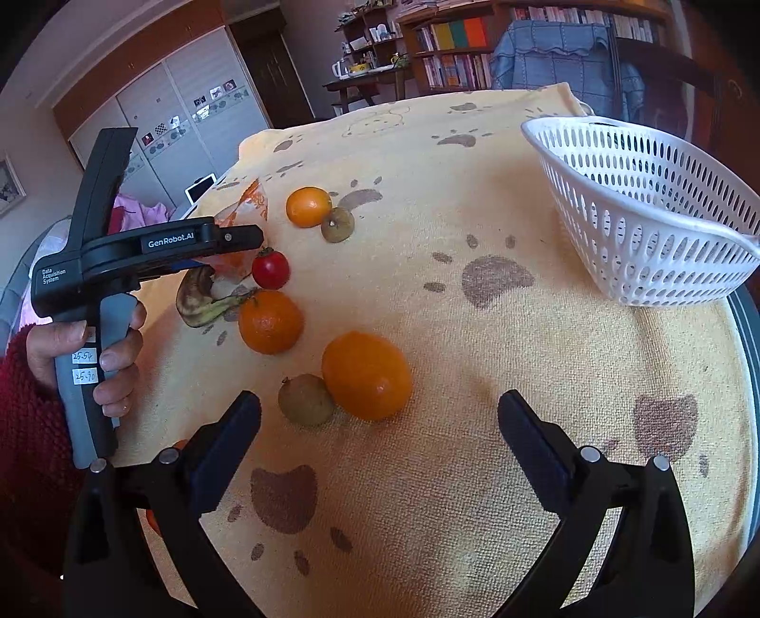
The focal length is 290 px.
Prompt: For which would a laser rangefinder at the camera measure a shorter light flight time: the orange at (365,372) or the tomato at (270,269)?
Response: the orange

Prompt: A curtain is raised over the photo from its bottom edge. Which of the tomato at (270,269) or the orange at (365,372) gets covered first?
Response: the orange

Prompt: If a flash went off at the camera, which object would its light reach last, the tomato at (270,269) or the orange at (365,372)?
Response: the tomato

